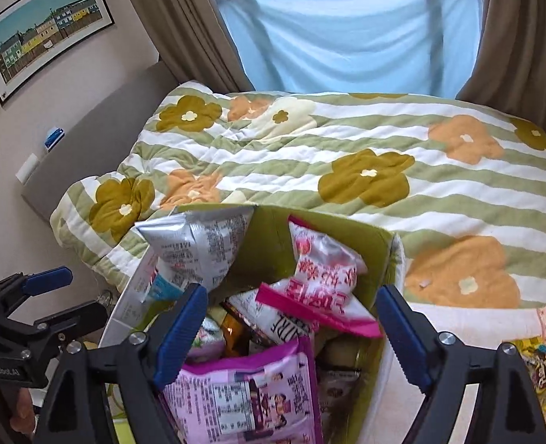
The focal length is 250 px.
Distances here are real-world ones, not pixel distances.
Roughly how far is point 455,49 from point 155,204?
139.6 centimetres

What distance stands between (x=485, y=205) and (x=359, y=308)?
536 millimetres

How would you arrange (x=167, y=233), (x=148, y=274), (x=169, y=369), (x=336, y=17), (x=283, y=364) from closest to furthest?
(x=169, y=369) → (x=283, y=364) → (x=167, y=233) → (x=148, y=274) → (x=336, y=17)

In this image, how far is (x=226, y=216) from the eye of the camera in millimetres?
210

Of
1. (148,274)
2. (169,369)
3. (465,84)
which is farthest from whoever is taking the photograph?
(465,84)

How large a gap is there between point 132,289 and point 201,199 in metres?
0.556

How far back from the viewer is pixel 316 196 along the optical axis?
2.002 feet

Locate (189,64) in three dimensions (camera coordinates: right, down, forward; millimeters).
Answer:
(-458, -831, 1058)

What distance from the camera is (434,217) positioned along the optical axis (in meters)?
0.459

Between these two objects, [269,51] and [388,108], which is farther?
[269,51]

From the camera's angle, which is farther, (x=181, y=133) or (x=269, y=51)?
(x=269, y=51)

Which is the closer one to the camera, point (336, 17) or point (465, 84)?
point (465, 84)

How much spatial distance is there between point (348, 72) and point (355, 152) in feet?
2.092

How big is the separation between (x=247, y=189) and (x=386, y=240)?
570 mm

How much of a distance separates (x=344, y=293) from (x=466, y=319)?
0.627 feet

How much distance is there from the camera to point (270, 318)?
0.193 meters

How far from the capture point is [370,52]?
2.902 ft

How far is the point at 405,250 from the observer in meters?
0.439

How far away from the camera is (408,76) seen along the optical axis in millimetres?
898

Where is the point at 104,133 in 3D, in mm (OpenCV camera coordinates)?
(-767, -393, 864)

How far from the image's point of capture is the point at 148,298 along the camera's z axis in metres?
0.242

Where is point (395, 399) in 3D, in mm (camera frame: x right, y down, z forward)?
(122, 184, 180)

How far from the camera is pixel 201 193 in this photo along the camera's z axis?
78.0 cm
